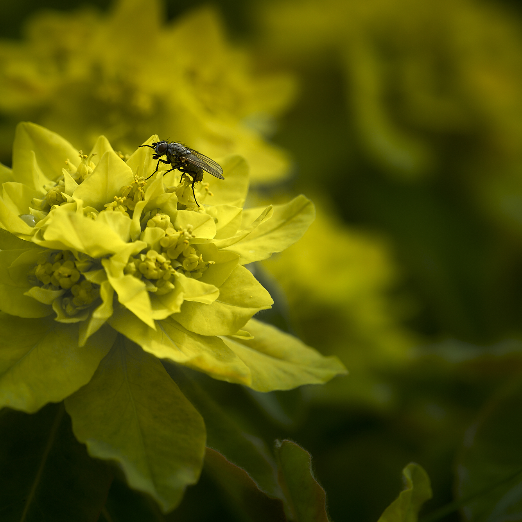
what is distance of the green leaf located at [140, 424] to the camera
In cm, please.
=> Around 6 centimeters.
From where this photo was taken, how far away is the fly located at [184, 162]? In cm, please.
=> Around 7 centimeters.
